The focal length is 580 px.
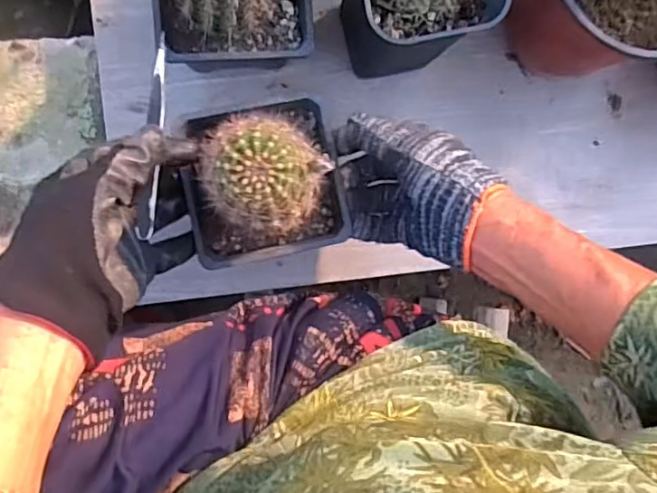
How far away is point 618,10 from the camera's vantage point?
442mm

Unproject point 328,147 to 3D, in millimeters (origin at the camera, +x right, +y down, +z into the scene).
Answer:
(0, -71, 420)

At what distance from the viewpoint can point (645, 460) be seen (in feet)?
0.68

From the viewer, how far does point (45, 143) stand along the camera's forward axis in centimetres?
49.0

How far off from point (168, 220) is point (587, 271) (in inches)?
10.68

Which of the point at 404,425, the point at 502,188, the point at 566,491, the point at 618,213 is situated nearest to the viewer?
the point at 566,491

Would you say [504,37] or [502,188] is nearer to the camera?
[502,188]

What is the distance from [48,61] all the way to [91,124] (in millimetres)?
62

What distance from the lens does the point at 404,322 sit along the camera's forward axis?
404 millimetres

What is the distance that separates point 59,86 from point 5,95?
45mm

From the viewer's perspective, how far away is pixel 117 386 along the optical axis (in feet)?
1.05

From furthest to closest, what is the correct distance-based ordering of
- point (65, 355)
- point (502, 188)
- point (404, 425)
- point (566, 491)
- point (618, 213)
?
point (618, 213), point (502, 188), point (65, 355), point (404, 425), point (566, 491)

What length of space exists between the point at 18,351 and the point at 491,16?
1.142ft

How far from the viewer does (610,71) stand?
21.32 inches

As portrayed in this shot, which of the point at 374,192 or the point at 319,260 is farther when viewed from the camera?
the point at 319,260

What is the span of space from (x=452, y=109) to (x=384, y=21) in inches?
5.92

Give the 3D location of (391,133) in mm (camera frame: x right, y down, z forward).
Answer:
(40, -72, 373)

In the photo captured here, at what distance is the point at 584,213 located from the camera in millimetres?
544

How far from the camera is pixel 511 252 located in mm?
335

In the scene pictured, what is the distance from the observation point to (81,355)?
0.30 meters

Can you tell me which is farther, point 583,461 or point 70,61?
point 70,61

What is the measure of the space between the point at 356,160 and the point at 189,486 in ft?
0.80

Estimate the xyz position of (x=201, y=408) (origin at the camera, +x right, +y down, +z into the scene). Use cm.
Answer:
(-7.3, 9.3, 33.5)
